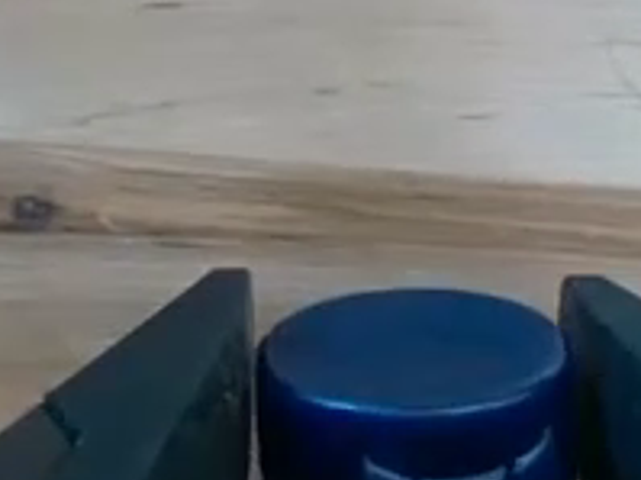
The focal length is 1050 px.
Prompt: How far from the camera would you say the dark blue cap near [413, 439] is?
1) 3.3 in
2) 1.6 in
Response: 1)

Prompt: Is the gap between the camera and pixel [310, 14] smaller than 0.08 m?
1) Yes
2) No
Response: 2)

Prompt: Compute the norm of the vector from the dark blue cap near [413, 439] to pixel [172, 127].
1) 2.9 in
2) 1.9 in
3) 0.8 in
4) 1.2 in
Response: 2)

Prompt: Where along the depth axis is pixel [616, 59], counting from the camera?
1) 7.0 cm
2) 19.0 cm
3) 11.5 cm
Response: 3)

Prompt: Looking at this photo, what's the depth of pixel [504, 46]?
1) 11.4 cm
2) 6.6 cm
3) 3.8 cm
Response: 1)

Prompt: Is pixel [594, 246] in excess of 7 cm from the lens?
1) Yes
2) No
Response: 1)

